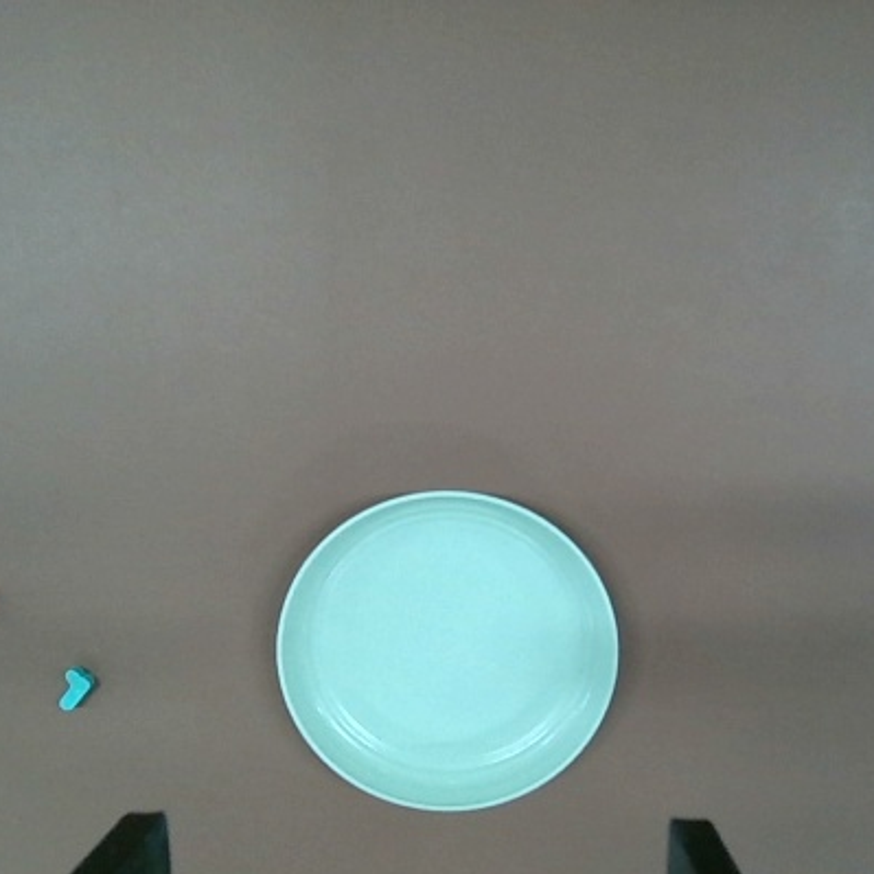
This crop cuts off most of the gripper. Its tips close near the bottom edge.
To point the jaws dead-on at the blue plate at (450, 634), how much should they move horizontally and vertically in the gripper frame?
0.2in to the left / 1.7in down
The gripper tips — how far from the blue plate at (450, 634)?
around 13.7in
